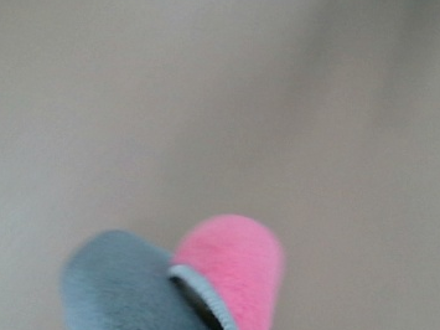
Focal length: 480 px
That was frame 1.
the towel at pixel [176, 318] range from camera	0.140 m
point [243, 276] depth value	0.149 m
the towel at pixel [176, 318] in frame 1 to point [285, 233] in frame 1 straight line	0.414 m
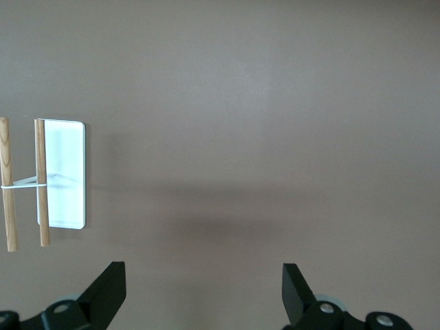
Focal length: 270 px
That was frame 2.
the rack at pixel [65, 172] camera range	0.583 m
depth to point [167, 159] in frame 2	0.575 m
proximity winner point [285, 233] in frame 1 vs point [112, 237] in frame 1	point [112, 237] in frame 1
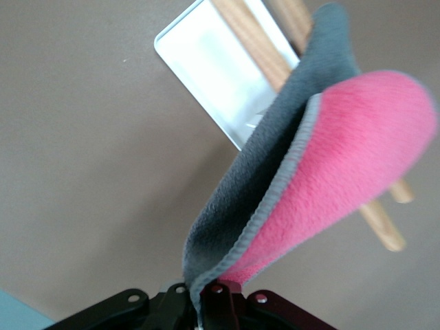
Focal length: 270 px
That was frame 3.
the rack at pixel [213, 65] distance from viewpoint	0.255 m
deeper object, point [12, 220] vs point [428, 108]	point [12, 220]
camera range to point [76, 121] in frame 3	0.246 m
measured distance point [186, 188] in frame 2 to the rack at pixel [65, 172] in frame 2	0.270 m
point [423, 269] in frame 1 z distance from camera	0.593 m
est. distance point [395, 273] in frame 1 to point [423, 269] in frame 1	0.044 m
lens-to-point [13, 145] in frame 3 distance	0.240 m
